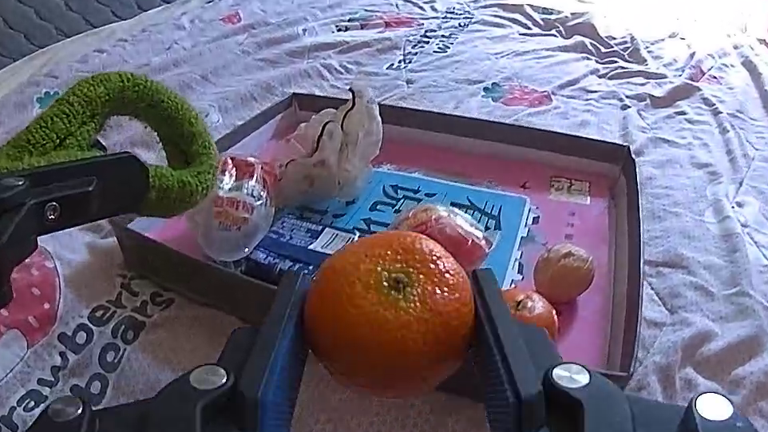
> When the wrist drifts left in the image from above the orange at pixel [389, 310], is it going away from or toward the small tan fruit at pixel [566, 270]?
away from
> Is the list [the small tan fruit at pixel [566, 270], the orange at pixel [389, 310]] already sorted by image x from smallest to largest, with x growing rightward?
no
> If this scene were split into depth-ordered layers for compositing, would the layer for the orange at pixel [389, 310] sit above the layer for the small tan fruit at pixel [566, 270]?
yes
